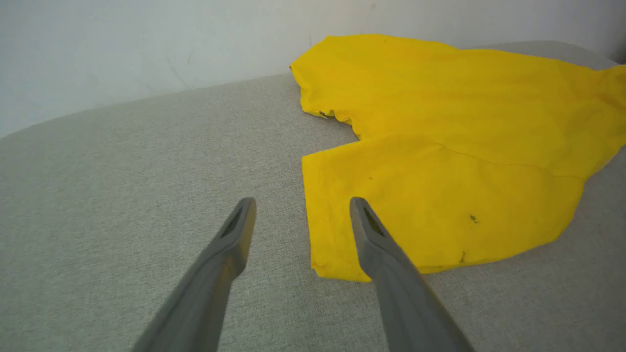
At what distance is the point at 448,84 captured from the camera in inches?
11.92

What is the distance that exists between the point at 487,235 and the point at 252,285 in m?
0.168

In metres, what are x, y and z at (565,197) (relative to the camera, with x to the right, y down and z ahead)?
(0.206, 0.023, 0.185)

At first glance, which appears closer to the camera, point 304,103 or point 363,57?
point 304,103

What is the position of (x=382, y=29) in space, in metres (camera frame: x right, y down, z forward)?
(0.146, -0.287, 0.489)

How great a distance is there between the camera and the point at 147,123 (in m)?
0.289

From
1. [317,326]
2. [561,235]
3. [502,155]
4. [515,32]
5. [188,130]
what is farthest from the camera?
[515,32]

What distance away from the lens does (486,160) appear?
211 mm

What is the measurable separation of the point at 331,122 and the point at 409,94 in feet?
0.351

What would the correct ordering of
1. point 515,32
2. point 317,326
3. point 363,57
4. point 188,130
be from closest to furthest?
point 317,326 → point 188,130 → point 363,57 → point 515,32

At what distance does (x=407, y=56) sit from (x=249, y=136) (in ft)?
0.891

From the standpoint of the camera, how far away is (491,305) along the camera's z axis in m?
0.152

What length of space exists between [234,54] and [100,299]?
16.79 inches

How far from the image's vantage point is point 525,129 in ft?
0.783

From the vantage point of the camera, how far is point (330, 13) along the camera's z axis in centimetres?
44.1

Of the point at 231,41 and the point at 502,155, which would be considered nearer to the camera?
the point at 502,155

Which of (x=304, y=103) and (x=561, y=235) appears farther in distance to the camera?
(x=304, y=103)

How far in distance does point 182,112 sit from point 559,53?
0.640 metres

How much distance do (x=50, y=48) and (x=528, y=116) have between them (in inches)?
27.06

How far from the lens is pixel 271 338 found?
5.60 inches

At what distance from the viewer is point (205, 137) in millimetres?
258

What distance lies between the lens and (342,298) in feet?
0.506

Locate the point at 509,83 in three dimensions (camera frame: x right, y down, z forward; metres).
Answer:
(0.252, -0.109, 0.297)
